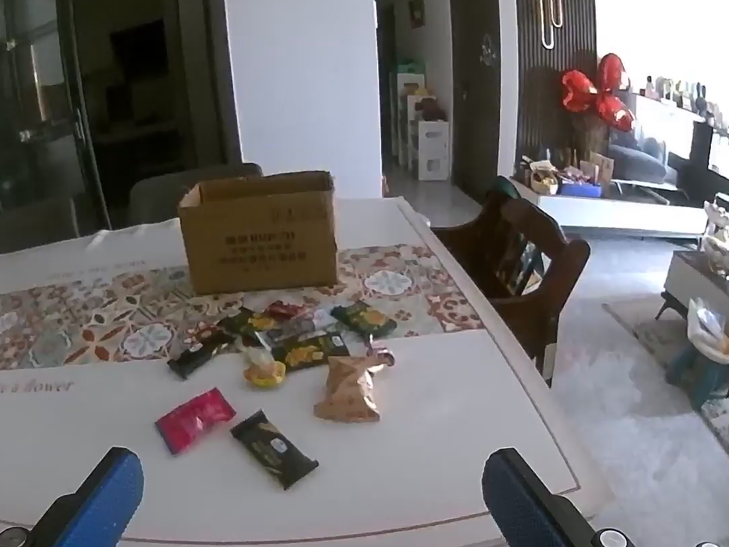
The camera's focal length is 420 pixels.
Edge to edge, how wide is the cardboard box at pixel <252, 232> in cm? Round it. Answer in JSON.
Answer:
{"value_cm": 23}
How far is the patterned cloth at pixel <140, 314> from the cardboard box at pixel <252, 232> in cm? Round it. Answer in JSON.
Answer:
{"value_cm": 22}
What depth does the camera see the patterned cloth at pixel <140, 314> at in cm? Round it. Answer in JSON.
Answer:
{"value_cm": 62}
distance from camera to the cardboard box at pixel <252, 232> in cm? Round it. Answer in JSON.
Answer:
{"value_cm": 59}
